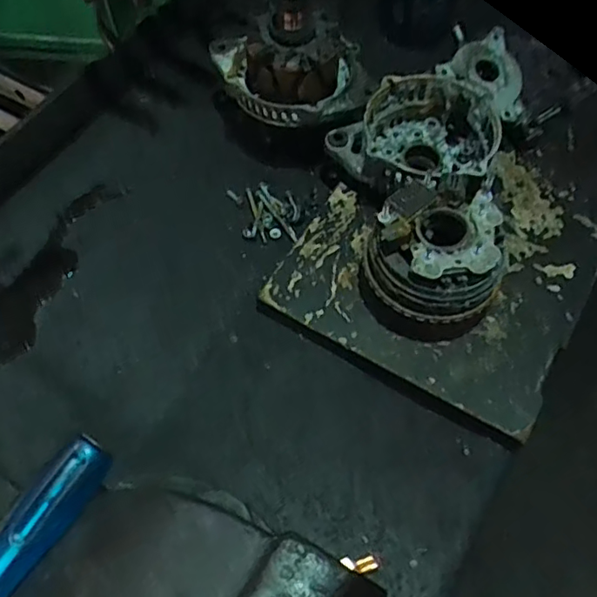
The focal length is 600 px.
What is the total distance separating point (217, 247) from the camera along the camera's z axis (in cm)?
64.2

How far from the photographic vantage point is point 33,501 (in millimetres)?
289

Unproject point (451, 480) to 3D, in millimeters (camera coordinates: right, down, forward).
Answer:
(133, 159, 518)

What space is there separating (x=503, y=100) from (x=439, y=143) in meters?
0.077

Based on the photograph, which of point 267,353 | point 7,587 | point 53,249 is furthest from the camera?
point 53,249

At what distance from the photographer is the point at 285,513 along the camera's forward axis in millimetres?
502

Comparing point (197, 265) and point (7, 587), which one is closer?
point (7, 587)

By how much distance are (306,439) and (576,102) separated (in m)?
0.549

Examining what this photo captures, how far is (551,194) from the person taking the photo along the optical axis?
64.9 cm

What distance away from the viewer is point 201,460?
519 mm

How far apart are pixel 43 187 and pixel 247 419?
1.204 feet

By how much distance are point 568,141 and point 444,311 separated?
0.307 metres

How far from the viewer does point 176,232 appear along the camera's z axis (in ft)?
2.157

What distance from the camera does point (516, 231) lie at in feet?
2.048

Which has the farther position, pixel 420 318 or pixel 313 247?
pixel 313 247

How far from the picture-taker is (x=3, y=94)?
0.948 meters

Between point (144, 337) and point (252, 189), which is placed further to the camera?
point (252, 189)

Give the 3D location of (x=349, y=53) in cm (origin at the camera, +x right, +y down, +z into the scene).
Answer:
(5.5, -26.6, 64.7)

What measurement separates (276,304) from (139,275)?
0.525 feet

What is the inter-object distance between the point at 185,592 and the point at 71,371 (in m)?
0.376

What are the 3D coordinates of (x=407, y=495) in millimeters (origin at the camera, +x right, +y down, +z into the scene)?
(93, 167, 506)

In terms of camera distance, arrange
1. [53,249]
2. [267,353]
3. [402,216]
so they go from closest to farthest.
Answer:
[402,216] → [267,353] → [53,249]

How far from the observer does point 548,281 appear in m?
0.597
